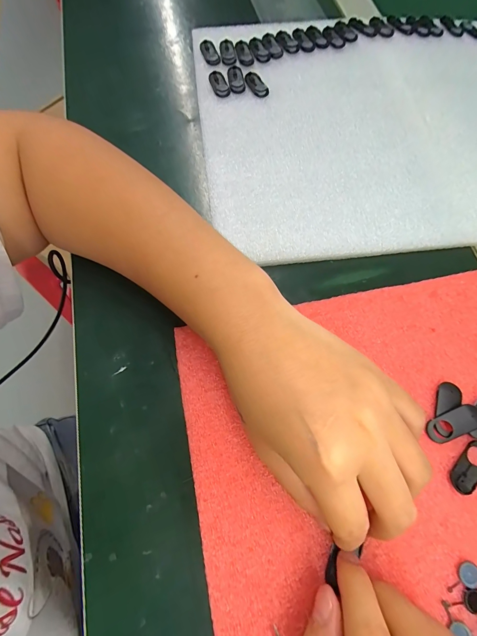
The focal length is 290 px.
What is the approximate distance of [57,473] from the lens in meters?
0.34

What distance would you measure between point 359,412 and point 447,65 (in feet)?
1.18

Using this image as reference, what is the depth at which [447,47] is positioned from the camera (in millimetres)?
295

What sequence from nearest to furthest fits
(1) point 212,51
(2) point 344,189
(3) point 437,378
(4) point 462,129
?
(3) point 437,378 → (2) point 344,189 → (4) point 462,129 → (1) point 212,51

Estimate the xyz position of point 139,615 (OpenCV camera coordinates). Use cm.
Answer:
(-5.0, 15.0, 14.8)

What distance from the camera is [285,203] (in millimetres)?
223

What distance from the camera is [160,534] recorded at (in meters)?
0.16

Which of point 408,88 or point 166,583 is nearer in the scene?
point 166,583

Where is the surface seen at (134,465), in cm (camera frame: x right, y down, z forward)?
(-6.0, 8.6, 17.0)

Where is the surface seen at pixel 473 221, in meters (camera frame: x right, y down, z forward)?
(0.177, -0.073, 0.220)

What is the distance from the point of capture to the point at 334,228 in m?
0.22

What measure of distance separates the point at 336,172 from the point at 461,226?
10.2 cm

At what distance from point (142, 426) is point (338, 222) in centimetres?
19.5

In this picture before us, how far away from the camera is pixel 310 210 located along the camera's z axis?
0.732ft

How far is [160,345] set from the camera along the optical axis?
194 mm

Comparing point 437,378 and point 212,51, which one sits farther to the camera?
point 212,51

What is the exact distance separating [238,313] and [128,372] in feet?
0.30

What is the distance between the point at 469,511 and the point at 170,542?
0.16 metres

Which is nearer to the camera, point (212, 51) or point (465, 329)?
point (465, 329)

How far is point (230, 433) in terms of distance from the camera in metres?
0.17

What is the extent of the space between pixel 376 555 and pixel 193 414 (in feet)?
0.39

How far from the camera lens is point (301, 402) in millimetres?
123

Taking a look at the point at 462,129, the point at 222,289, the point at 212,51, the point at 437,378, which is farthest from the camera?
the point at 212,51
